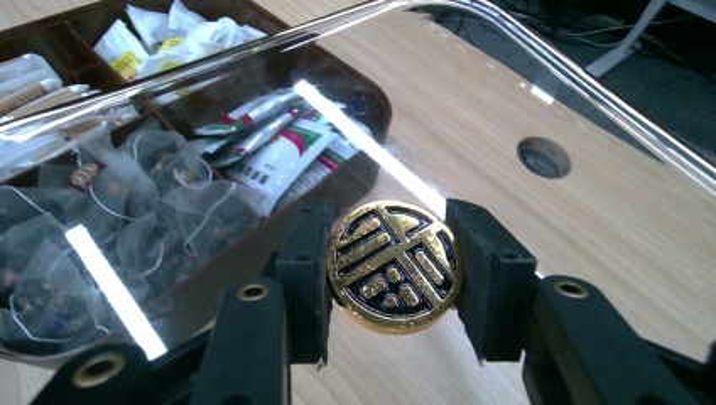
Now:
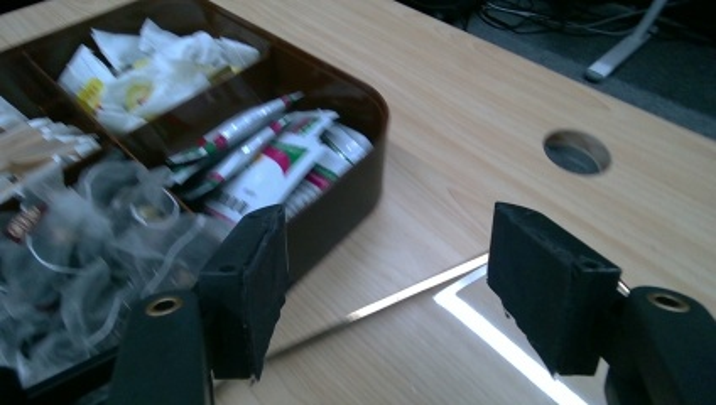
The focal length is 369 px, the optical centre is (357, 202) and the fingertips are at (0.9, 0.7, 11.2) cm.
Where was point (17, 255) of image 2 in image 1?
[78, 201]
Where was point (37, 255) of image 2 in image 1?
[101, 203]
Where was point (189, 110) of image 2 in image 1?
[215, 89]
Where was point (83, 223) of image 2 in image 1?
[133, 180]
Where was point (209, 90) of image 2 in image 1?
[234, 74]
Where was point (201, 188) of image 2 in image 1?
[227, 158]
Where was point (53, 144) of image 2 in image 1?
[102, 111]
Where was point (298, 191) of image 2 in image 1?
[310, 169]
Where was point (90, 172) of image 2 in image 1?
[137, 138]
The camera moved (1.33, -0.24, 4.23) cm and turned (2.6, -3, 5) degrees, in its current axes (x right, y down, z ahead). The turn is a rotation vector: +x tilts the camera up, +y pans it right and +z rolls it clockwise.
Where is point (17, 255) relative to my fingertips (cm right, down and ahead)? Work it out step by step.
Match in image 1: (78, 201)
Lens distortion: small
With the camera's turn undone = (78, 201) rotated by (-2.6, 3, -5) degrees = (108, 240)
Parallax in x = 108 - 17 = 91 px
Pixels from centre = 108 - 357 = -249 px
Depth = (focal length * move right - pixels from centre * move ahead) / parallax = (369 * 1.33 - (-249) * 4.23) / 91 = (490.77 - (-1053.27)) / 91 = 1544.04 / 91 = 17.0 cm
Right of the camera = (x - centre x) * depth / focal length = (17 - 357) * 17.0 / 369 = -15.7 cm
Down from the camera = (y - centre y) * depth / focal length = (255 - 202) * 17.0 / 369 = 2.4 cm
From the fingertips = (right, down, depth) - fingertips = (-15.7, 2.4, 17.0) - (0.9, 0.7, 11.2) = (-16.6, 1.7, 5.8) cm
Between the fingers? no
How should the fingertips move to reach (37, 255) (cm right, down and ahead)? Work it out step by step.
Match in image 1: (101, 203)
Lens distortion: small
With the camera's turn undone = (101, 203) rotated by (-2.6, 3, -5) degrees = (130, 240)
Parallax in x = 130 - 37 = 93 px
Pixels from centre = 130 - 357 = -227 px
Depth = (focal length * move right - pixels from centre * move ahead) / parallax = (369 * 1.33 - (-227) * 4.23) / 93 = (490.77 - (-960.21)) / 93 = 1450.98 / 93 = 15.6 cm
Right of the camera ~ -13.7 cm
Down from the camera ~ 2.3 cm
From the fingertips = (right, down, depth) - fingertips = (-13.7, 2.3, 15.6) - (0.9, 0.7, 11.2) = (-14.6, 1.6, 4.4) cm
Between the fingers? no
